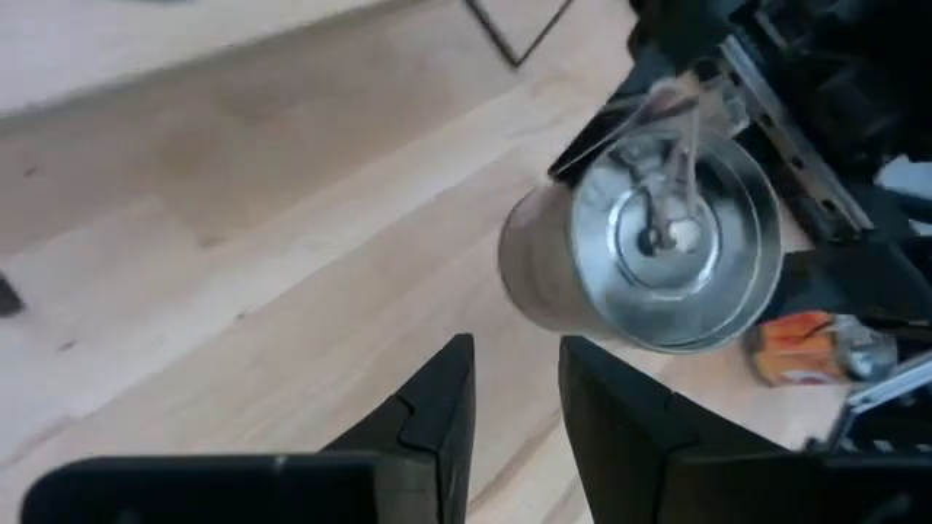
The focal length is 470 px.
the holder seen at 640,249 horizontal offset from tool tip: 4.9 cm to the right
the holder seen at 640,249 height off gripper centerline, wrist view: 0.5 cm up
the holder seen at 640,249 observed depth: 16.3 cm
